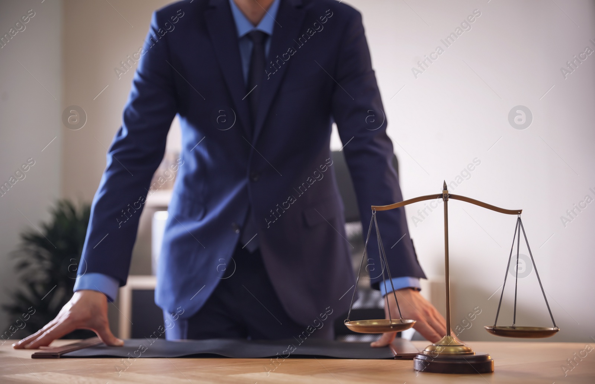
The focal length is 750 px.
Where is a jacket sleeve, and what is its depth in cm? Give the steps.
Location: (370, 153)
Edges: (353, 10), (396, 277)
Apparent size = √((396 - 353)² + (277 - 10)²) = 270 px
Real size ≈ 57.3 cm
Distance = focal length · real size / apparent size = 750 · 57.3 / 270 = 159.2 cm
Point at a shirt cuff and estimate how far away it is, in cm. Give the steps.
Location: (98, 284)
Edges: (76, 279), (118, 288)
Apparent size = √((118 - 76)² + (288 - 279)²) = 43 px
Real size ≈ 8.3 cm
Distance = focal length · real size / apparent size = 750 · 8.3 / 43 = 144.8 cm
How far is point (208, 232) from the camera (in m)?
1.63
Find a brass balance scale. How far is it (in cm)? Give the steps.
Location: (448, 345)
Edges: (382, 206), (492, 370)
Apparent size = √((492 - 382)² + (370 - 206)²) = 197 px
Real size ≈ 30.9 cm
Distance = focal length · real size / apparent size = 750 · 30.9 / 197 = 117.6 cm
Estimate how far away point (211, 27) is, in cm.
167.1
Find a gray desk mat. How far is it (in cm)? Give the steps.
Location: (238, 348)
Edges: (62, 355), (392, 353)
Apparent size = √((392 - 62)² + (355 - 353)²) = 330 px
Real size ≈ 60.0 cm
Distance = focal length · real size / apparent size = 750 · 60.0 / 330 = 136.4 cm
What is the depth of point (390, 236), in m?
1.46
